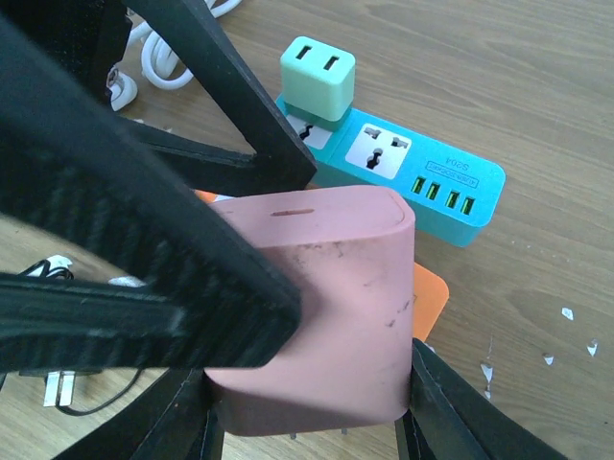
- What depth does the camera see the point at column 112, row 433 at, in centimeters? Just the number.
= 5.3
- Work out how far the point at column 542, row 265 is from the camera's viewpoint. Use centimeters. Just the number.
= 23.8
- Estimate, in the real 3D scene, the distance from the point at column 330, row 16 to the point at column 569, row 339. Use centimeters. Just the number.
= 31.3
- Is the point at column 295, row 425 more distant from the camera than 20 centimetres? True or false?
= False
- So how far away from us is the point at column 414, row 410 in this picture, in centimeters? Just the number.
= 7.5
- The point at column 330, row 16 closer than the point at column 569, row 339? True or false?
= False
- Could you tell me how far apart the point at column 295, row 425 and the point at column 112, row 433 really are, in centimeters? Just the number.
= 3.5
